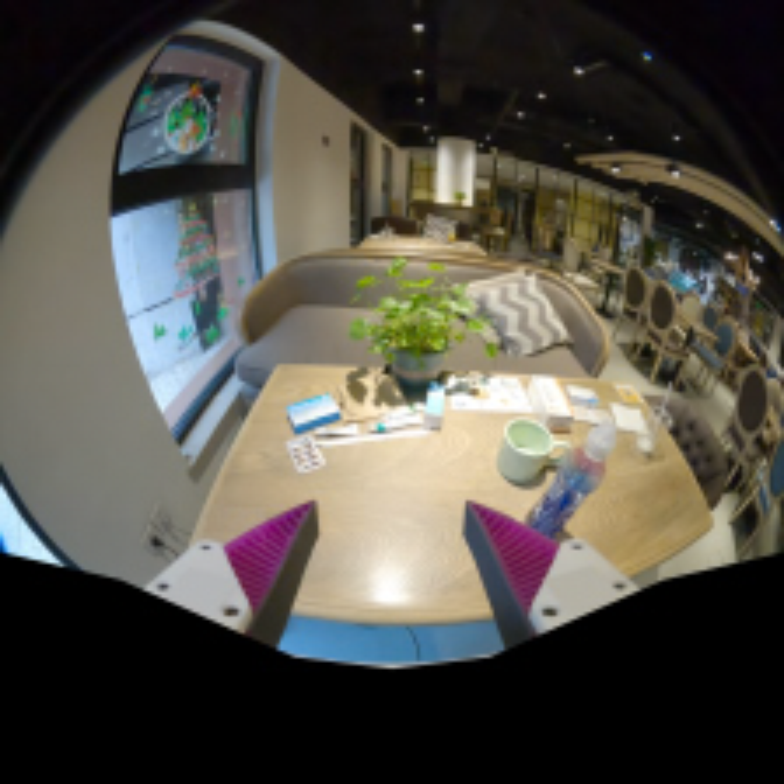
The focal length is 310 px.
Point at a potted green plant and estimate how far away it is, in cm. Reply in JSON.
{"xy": [418, 323], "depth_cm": 64.5}
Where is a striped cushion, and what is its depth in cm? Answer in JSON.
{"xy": [523, 316], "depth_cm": 139.6}
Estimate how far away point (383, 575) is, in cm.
38.9
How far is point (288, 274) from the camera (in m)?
1.587
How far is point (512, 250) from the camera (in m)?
5.420
